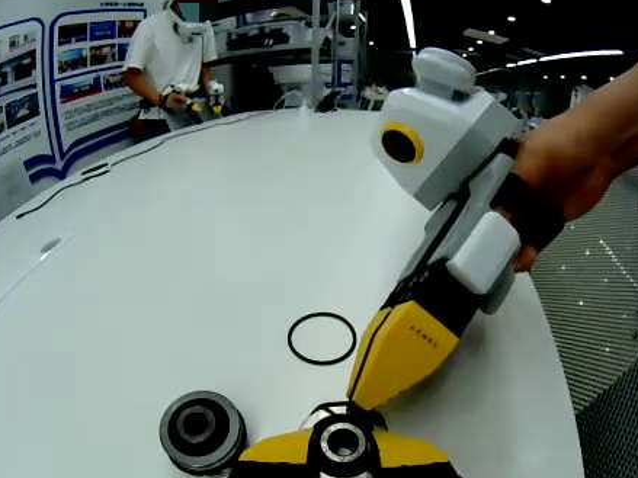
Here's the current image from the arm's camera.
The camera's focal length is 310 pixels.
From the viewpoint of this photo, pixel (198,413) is 0.118 meters away.
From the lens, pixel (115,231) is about 0.346 meters away.
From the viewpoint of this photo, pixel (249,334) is 0.190 meters away.
